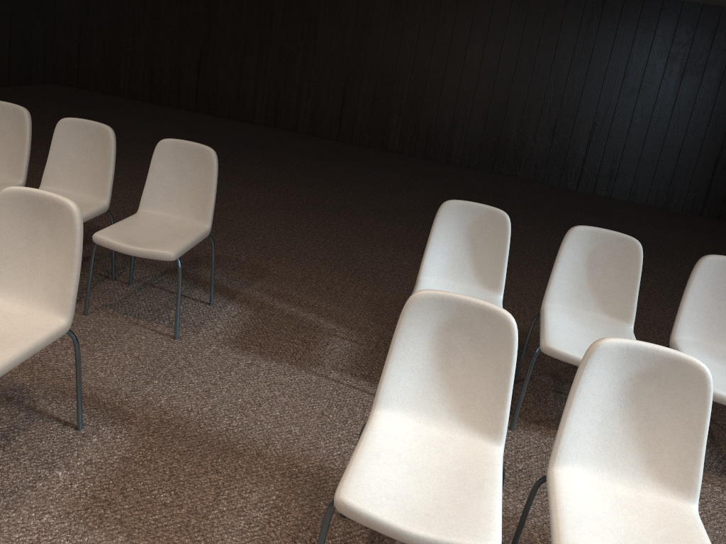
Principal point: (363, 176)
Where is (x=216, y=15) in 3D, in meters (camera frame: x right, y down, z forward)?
(-2.01, -2.20, 8.54)

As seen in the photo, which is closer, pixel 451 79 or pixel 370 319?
pixel 370 319

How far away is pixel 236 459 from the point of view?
2.38 m

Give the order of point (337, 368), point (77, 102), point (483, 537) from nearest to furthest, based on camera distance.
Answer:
point (483, 537) → point (337, 368) → point (77, 102)

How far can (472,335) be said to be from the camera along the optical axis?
200cm

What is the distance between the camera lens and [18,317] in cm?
226

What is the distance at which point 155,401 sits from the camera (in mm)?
2634

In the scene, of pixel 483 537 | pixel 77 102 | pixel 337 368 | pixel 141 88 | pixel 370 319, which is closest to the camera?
pixel 483 537

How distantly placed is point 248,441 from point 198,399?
0.34 meters

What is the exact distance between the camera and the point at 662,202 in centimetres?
774

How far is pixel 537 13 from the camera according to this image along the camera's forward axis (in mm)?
7606

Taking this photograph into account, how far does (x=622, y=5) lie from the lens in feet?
24.2

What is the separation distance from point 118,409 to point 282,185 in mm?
3629

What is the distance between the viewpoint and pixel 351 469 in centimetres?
175

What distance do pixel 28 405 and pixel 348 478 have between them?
1514 millimetres

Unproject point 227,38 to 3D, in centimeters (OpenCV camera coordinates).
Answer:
(-187, -190, 858)

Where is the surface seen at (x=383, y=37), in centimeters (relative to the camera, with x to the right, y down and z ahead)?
(26, -180, 809)

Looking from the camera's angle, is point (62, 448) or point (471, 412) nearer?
point (471, 412)

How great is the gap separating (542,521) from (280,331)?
62.5 inches

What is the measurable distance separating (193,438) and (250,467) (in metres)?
0.27

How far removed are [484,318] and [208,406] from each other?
1362 mm

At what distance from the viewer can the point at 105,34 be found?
8.98 m

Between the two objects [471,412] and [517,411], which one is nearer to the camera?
[471,412]
